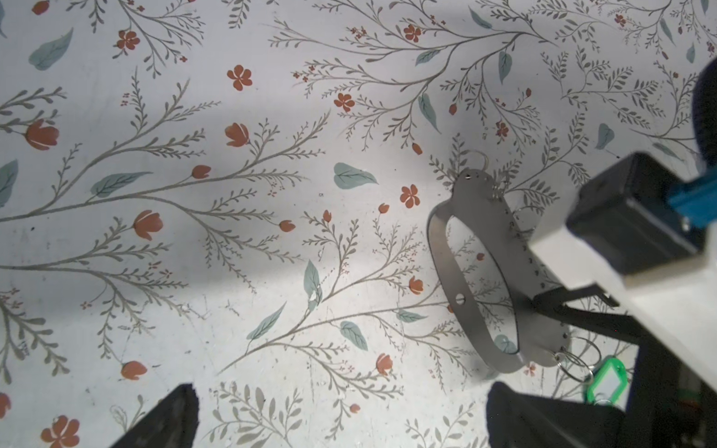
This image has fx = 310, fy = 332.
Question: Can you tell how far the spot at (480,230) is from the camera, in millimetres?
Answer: Around 245 mm.

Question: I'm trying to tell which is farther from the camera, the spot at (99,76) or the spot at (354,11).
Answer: The spot at (354,11) is the more distant one.

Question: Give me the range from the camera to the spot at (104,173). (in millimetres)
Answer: Its depth is about 171 mm.

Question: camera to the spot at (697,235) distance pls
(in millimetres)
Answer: Looks like 109 mm.

